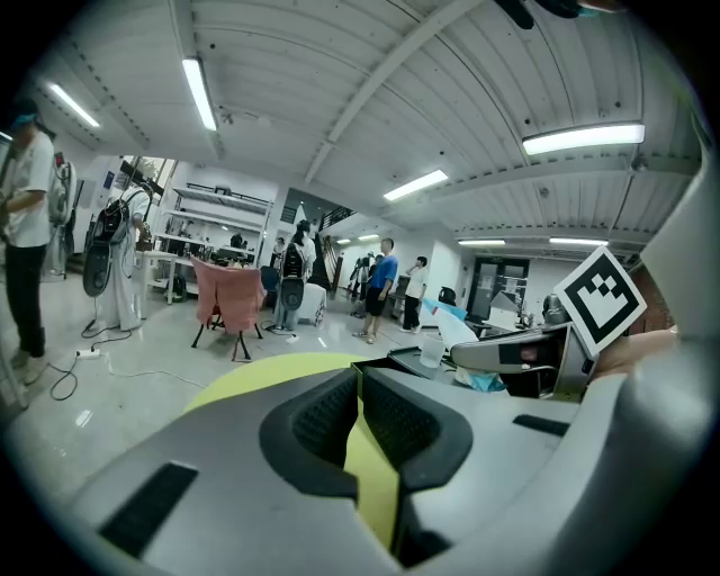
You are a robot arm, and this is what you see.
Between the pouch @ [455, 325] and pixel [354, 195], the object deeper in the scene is pixel [354, 195].
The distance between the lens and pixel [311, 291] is 2.80m.
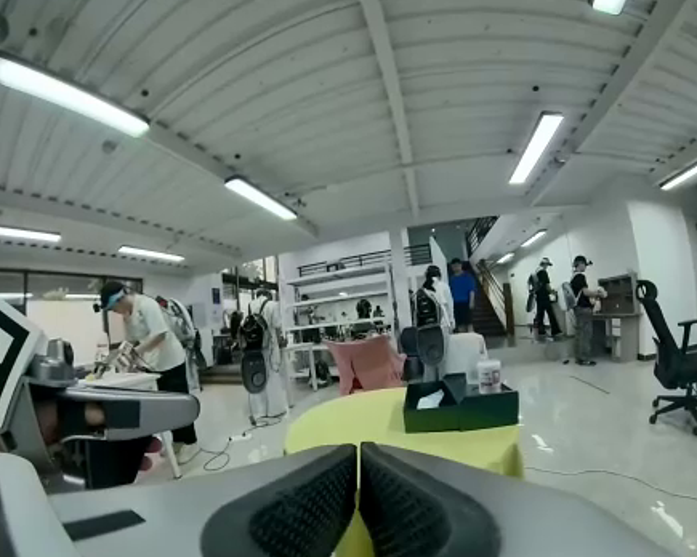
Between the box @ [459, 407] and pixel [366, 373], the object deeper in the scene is pixel [366, 373].
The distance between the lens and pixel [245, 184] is 2.65m.
